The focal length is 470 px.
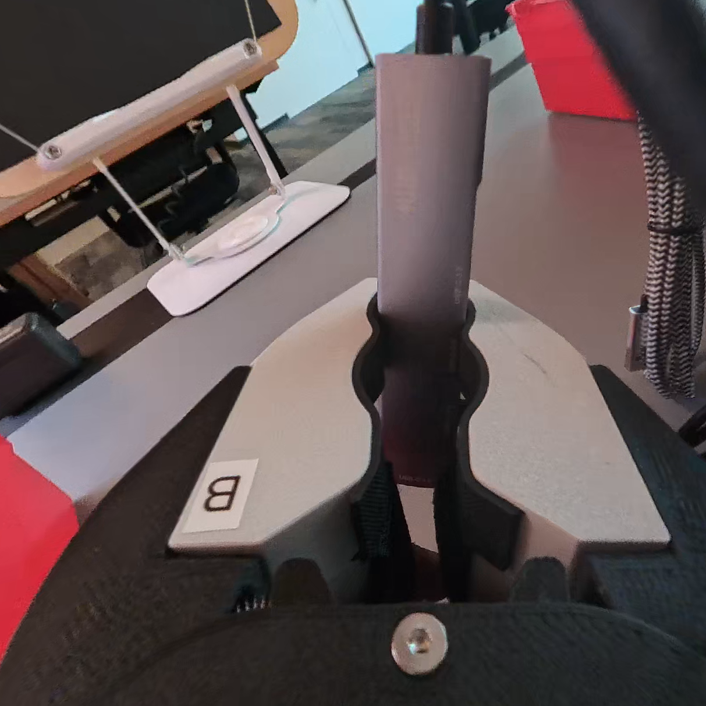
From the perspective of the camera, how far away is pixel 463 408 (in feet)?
0.373

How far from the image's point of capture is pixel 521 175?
37.6 cm

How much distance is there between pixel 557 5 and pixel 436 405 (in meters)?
0.397

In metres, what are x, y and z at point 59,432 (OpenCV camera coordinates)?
(-0.225, 0.060, 0.421)

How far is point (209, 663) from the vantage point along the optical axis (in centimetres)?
5.3

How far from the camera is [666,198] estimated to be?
10.8cm

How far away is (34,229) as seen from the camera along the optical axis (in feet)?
5.134

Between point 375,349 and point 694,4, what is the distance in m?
0.075

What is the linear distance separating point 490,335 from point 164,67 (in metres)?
0.455

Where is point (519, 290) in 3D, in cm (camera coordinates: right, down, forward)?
(10.6, -4.0, 27.5)

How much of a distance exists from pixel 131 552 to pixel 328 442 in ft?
0.097

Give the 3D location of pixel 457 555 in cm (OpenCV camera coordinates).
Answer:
(3.8, 6.9, 16.3)

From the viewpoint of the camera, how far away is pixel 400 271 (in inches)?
4.04

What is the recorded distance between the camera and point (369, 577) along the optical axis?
0.607 feet

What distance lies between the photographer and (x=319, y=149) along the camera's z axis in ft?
11.129

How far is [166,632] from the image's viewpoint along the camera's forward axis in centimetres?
6.0
